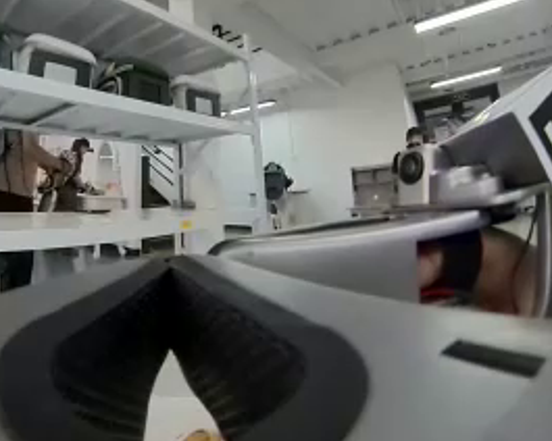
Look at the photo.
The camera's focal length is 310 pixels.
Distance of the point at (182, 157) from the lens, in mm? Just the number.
1863

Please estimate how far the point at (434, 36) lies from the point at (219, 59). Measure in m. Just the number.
3.769

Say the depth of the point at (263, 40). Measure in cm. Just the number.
284.8

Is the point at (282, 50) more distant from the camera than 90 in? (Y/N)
Y.

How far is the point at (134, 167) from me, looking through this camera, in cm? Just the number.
371.8

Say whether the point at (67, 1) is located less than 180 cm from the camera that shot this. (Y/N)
Y.

